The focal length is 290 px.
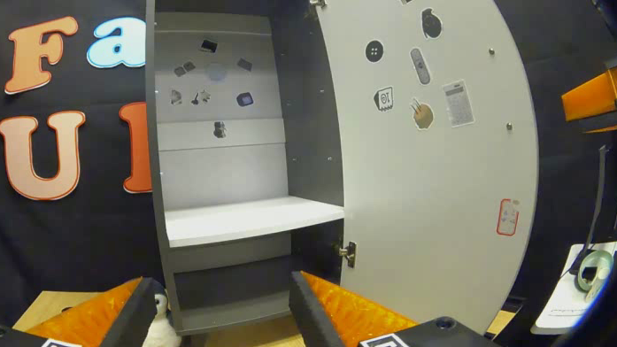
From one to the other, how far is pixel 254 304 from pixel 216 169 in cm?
38.6

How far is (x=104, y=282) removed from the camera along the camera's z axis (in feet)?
2.262

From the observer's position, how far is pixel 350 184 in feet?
1.806

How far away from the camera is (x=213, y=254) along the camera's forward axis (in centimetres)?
68.4

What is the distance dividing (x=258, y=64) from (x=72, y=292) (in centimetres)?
102.6

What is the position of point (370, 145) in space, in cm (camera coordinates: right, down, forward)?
(11.2, -5.3, 49.3)

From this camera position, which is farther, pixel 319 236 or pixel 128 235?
pixel 128 235

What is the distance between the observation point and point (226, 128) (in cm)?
70.3

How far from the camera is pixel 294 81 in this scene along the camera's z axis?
0.699m

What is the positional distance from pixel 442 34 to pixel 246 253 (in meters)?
0.712

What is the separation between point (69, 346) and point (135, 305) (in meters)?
0.049

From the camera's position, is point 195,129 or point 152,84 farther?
point 195,129

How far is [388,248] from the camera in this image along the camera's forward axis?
1.535 feet

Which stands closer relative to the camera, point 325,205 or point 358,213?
point 358,213

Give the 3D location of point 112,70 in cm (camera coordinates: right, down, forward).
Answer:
(-61.0, -38.4, 69.3)

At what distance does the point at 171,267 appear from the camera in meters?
0.382

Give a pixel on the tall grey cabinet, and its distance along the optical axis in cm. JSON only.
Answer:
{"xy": [235, 140], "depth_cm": 71.6}

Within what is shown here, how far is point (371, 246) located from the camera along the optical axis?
19.77 inches
